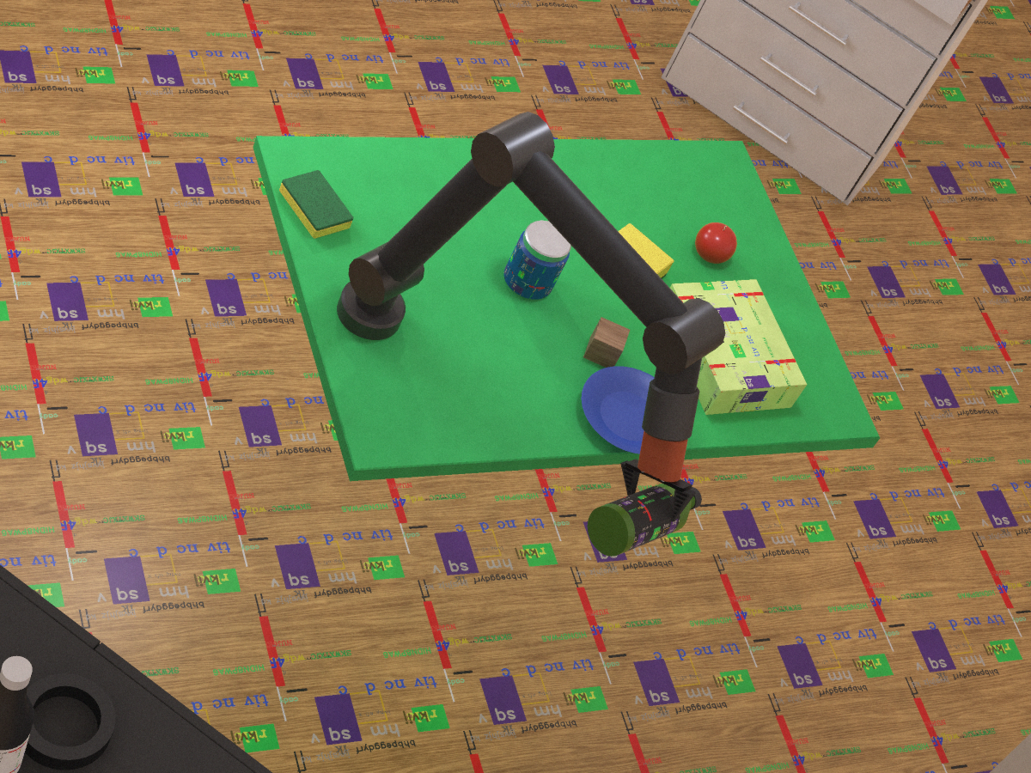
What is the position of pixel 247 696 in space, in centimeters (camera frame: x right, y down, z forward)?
(-46.5, 54.0, 357.0)

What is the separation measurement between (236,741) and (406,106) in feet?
5.508

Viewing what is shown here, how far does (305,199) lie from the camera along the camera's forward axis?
3107mm

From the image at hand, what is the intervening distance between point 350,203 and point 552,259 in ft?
1.087

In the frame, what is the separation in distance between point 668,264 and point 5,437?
1.299m

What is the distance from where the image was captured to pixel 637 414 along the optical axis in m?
3.082

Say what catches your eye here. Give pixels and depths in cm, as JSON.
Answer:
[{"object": "sponge", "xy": [316, 203], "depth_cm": 310.9}, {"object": "bottle", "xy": [637, 520], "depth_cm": 270.7}]

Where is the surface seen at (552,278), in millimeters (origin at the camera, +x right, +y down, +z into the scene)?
(57, -164, 3131)

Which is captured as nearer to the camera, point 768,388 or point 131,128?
point 768,388

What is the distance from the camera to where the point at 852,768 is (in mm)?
3889

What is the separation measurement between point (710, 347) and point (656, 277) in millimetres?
115

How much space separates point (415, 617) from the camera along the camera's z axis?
3783mm

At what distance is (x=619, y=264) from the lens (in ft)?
8.708

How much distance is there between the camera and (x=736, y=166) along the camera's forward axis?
3.512 meters

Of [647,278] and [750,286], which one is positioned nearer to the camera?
[647,278]

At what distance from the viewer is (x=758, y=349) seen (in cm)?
316.7

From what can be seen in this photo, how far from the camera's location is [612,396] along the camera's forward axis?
3.088m

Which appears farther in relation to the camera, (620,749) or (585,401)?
(620,749)
